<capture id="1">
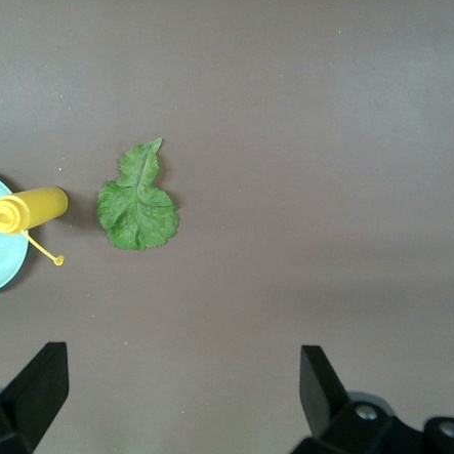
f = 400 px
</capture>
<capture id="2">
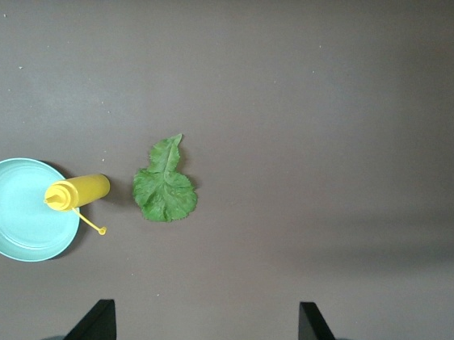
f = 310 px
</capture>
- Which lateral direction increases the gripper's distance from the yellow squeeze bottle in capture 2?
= right
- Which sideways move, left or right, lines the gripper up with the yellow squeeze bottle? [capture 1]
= left
